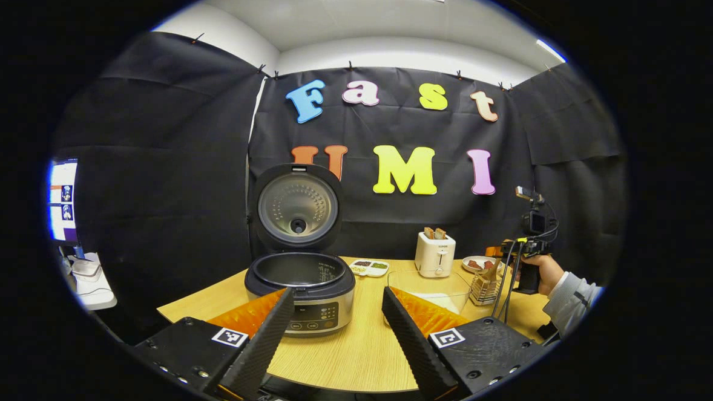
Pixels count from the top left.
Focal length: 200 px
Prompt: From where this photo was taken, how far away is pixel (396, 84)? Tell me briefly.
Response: 96.3 cm from the camera.

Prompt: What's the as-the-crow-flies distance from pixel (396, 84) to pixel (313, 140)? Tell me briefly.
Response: Around 65.0 cm.

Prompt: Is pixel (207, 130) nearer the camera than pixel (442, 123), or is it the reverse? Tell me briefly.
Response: Pixel (207, 130), it seems.

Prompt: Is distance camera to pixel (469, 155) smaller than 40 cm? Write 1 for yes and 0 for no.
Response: 0

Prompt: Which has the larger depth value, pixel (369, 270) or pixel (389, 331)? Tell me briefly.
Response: That would be pixel (369, 270).

